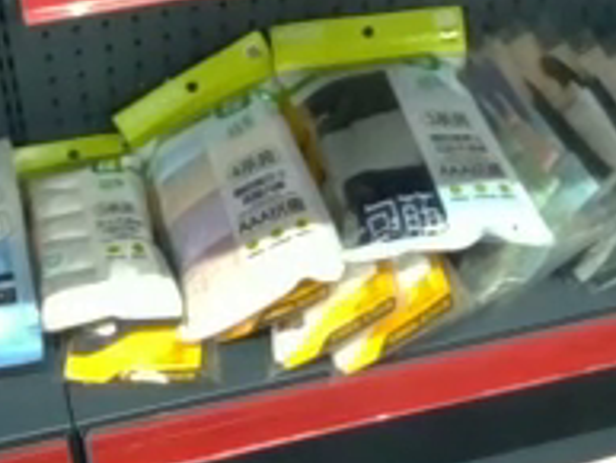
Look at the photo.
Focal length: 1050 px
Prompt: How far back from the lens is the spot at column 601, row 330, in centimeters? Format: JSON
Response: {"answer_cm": 76.1}

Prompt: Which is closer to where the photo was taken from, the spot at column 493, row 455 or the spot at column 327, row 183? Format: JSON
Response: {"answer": "spot at column 327, row 183"}

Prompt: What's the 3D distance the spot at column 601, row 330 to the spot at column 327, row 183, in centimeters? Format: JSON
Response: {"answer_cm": 21.5}

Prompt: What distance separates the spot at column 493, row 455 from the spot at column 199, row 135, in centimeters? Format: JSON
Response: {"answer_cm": 50.7}

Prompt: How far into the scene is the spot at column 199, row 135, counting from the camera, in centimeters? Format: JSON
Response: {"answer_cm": 79.6}

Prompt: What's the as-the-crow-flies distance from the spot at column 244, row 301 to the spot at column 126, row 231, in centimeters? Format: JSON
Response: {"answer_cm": 11.3}

